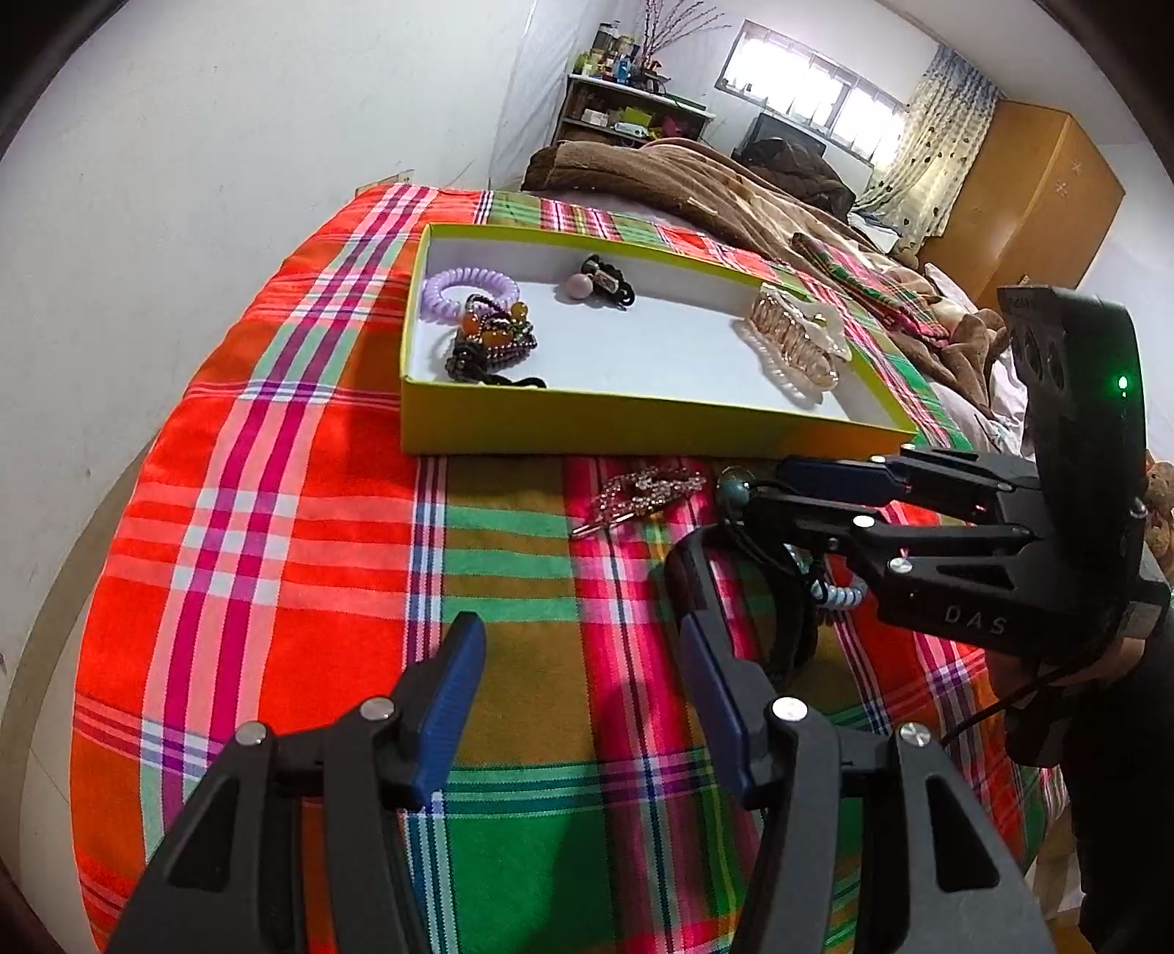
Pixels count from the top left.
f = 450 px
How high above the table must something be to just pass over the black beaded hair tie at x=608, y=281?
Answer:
It reaches 2.2 cm.
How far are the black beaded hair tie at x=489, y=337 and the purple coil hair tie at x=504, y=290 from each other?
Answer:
I get 5.2 cm.
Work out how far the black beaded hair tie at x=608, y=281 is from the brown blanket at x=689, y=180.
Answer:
It comes to 44.1 cm.
